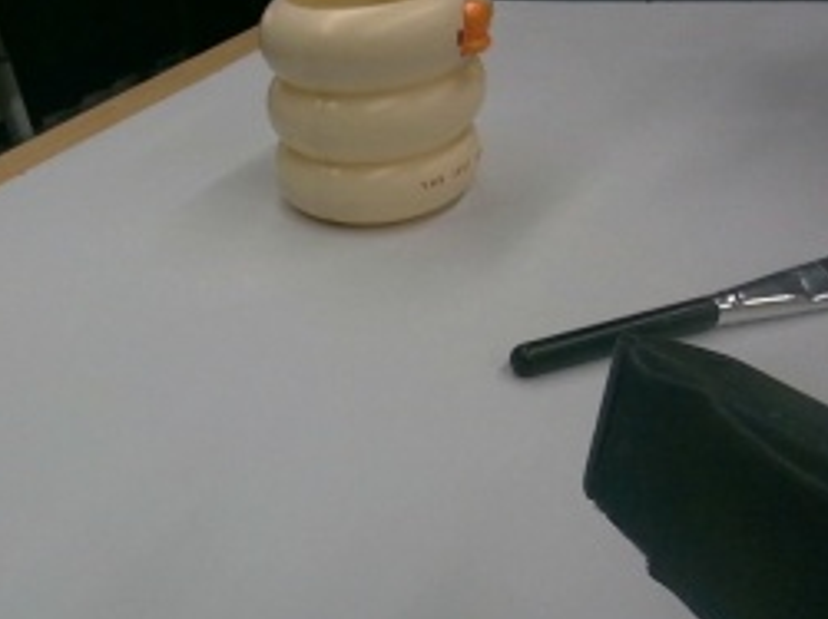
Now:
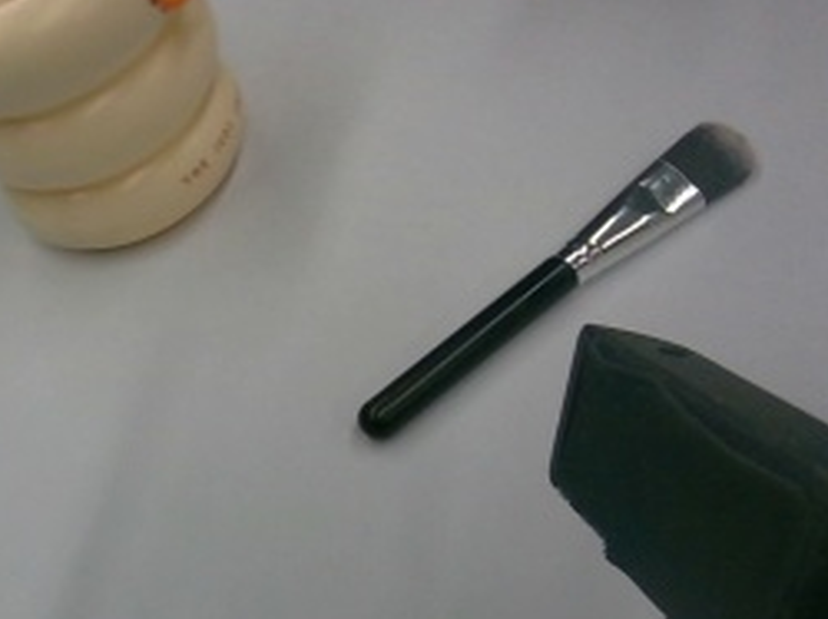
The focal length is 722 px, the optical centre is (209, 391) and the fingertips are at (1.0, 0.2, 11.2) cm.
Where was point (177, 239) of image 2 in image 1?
[396, 233]
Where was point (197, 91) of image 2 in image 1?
[454, 128]
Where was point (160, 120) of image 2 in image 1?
[420, 135]
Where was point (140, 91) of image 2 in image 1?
[416, 107]
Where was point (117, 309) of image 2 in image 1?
[332, 262]
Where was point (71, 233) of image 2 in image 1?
[318, 200]
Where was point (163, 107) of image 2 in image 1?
[426, 127]
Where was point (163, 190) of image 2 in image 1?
[402, 186]
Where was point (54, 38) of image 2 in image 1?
[376, 42]
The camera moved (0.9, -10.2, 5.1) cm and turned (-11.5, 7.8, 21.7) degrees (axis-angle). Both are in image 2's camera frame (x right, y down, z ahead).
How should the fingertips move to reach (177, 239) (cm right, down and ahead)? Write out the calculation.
Same point in image 1: (396, 233)
Lens distortion: small
Corrected for the turn = (396, 233) rotated by (11.5, -7.8, -21.7) degrees = (203, 36)
Parallax in y = 36 − 239 = -203 px
Pixels from centre = 36 − 391 = -355 px
Depth = (focal length × move down − pixels from centre × move ahead) / parallax = (722 × (-10.2) − (-355) × 5.1) / (-203) = (-7364.4 − (-1810.5)) / (-203) = -5553.9 / (-203) = 27.4 cm
Right of the camera = (x − centre x) × depth / focal length = (177 − 209) × 27.4 / 722 = -1.2 cm
Down from the camera = (y − centre y) × depth / focal length = (239 − 391) × 27.4 / 722 = -5.8 cm
Offset = (right, down, depth) − fingertips = (-1.2, -5.8, 27.4) − (1.0, 0.2, 11.2) = (-2.2, -6.0, 16.2) cm
Is that point where the fingertips would close? no
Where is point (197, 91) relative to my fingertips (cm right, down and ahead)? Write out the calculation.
Same point in image 1: (454, 128)
Lens distortion: small
Corrected for the turn = (454, 128) rotated by (11.5, -7.8, -21.7) degrees = (221, -101)
Parallax in y = -101 − 91 = -192 px
Pixels from centre = -101 − 391 = -492 px
Depth = (focal length × move down − pixels from centre × move ahead) / parallax = (722 × (-10.2) − (-492) × 5.1) / (-192) = (-7364.4 − (-2509.2)) / (-192) = -4855.2 / (-192) = 25.3 cm
Right of the camera = (x − centre x) × depth / focal length = (197 − 209) × 25.3 / 722 = -0.4 cm
Down from the camera = (y − centre y) × depth / focal length = (91 − 391) × 25.3 / 722 = -10.5 cm
Offset = (right, down, depth) − fingertips = (-0.4, -10.5, 25.3) − (1.0, 0.2, 11.2) = (-1.4, -10.7, 14.1) cm
Is that point where the fingertips would close? no
